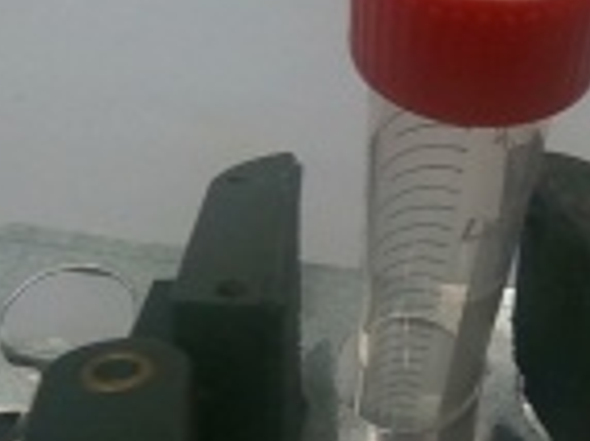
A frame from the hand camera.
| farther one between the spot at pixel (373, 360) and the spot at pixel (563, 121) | spot at pixel (563, 121) |
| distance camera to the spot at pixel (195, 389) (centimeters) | 7.4 |
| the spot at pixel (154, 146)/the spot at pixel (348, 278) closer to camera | spot at pixel (348, 278) |
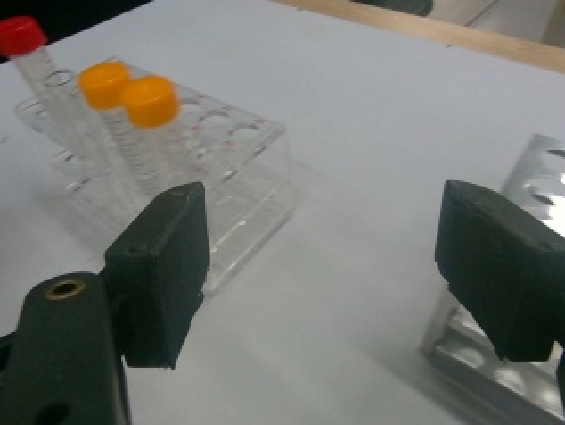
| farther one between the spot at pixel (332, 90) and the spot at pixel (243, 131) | spot at pixel (332, 90) |
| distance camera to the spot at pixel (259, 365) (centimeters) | 19.8 |
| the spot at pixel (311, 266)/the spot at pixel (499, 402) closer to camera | spot at pixel (499, 402) |
